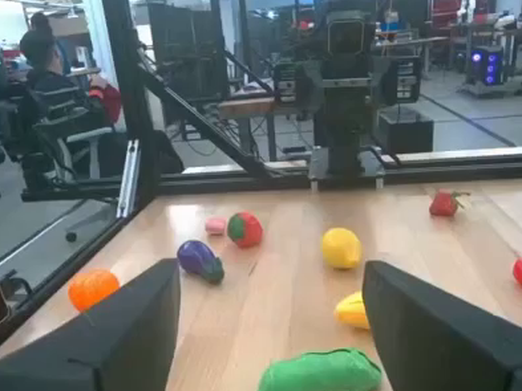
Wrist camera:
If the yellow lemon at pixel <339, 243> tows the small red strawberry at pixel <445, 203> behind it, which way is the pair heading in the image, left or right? Left.
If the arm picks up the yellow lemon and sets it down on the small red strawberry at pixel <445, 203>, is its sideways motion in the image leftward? No.
